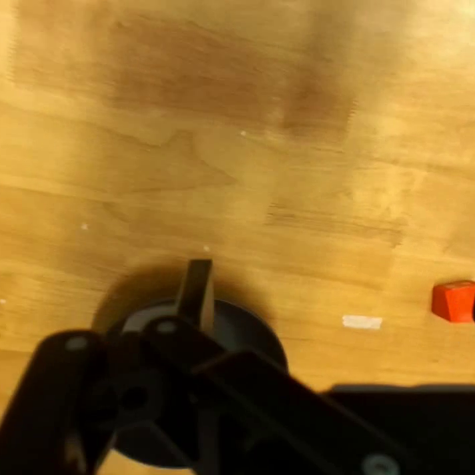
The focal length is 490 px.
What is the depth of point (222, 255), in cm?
44.1
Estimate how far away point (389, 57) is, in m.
0.409
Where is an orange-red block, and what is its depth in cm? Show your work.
Position in the image: (453, 294)
Edges: (454, 281), (454, 322)
Apparent span = 322 − 281 = 41 px
Actual span ≈ 4.1 cm
Depth = focal length × actual span / apparent span = 490 × 4.1 / 41 = 49.0 cm
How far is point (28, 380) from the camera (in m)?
0.094
